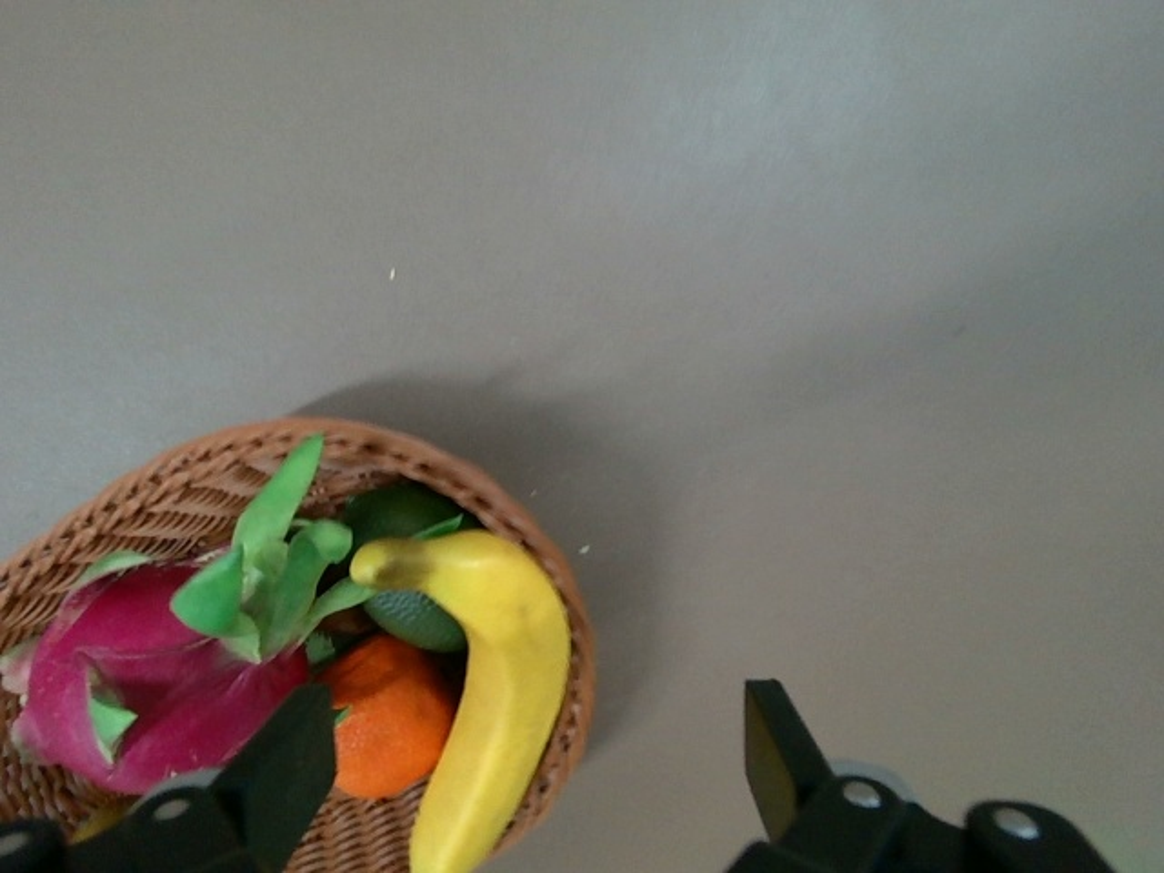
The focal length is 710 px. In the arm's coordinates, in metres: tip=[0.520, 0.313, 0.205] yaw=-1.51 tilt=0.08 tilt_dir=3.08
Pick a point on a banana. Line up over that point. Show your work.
Banana: at (488, 692)
Spot straight below the gripper: (565, 476)
Gap right in the image: about -0.030 m
Gap up in the image: about -0.066 m
Image right, in the arm's axes = (cos(yaw), sin(yaw)) = (cos(-1.51), sin(-1.51)) = (0.061, -0.998)
Image up, in the arm's axes = (-sin(yaw), cos(yaw)) = (0.998, 0.061)
Move = gap right * image right + gap up * image up = -0.030 * (0.061, -0.998) + (-0.066) * (0.998, 0.061) = (-0.068, 0.026) m
Target = tip + move = (0.520, 0.313) + (-0.068, 0.026) = (0.452, 0.339) m
Length of the move = sqrt((-0.068)^2 + 0.026^2) = 0.073 m
Lined up before moving (within 0.02 m)? 0.073 >= 0.02, so no
